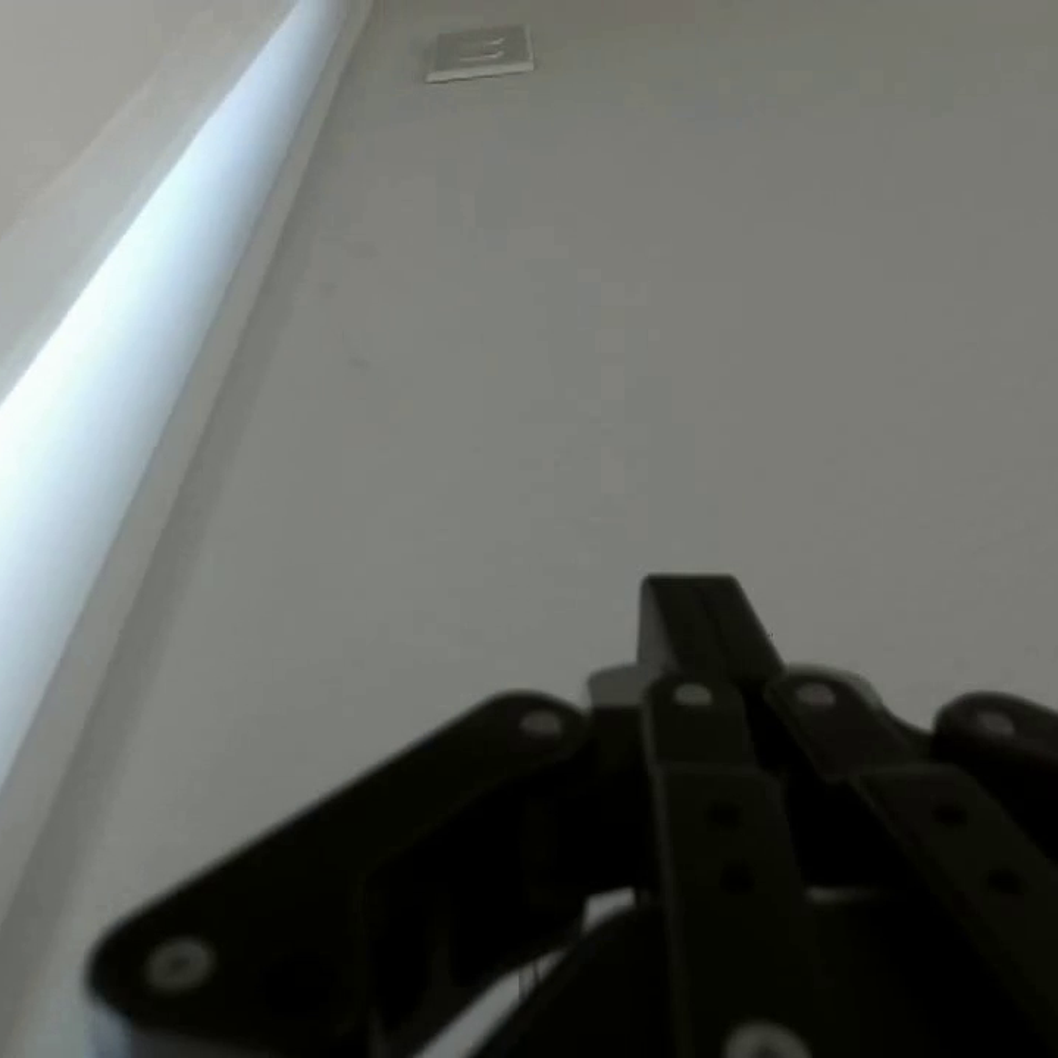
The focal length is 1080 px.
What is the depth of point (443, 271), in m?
0.468
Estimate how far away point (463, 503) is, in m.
0.339
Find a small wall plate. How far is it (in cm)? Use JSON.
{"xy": [479, 52], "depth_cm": 76.4}
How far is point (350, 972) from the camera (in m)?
0.086
